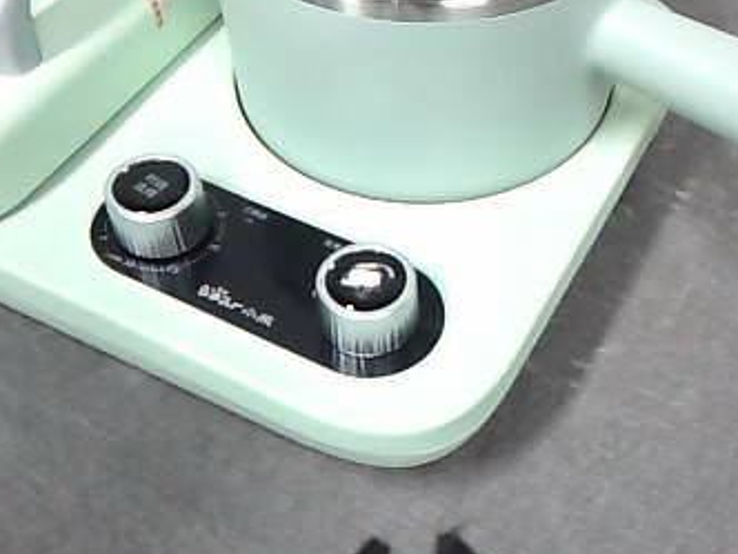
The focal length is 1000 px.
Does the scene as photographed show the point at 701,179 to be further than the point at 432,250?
Yes

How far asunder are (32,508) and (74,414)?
1.54 inches

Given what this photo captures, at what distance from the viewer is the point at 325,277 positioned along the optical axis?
324 mm

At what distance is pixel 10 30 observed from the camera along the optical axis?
1.168 feet

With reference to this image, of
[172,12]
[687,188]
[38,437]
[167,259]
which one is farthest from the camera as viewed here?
[687,188]

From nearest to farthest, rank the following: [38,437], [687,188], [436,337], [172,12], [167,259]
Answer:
1. [436,337]
2. [167,259]
3. [38,437]
4. [172,12]
5. [687,188]

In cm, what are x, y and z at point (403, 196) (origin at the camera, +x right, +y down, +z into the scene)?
(1.3, -2.9, 36.6)

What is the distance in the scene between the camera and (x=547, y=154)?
1.203ft

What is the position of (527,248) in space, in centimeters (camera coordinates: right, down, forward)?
(5.6, -1.0, 35.4)

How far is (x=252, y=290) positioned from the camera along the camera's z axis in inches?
13.50

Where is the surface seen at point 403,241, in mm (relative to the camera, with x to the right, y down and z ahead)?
(12, -13, 358)

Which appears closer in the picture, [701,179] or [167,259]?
[167,259]

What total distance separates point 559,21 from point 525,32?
12mm

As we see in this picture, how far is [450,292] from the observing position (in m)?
0.342

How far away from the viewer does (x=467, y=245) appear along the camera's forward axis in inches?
13.98

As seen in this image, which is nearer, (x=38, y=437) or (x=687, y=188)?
(x=38, y=437)

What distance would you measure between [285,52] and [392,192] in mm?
63

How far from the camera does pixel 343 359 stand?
323 mm

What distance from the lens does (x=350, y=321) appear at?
31.4 cm

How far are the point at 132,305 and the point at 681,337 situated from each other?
211 millimetres

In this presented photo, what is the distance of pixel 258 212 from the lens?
0.366 metres

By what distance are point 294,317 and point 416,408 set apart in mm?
53

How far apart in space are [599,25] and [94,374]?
22.6 centimetres
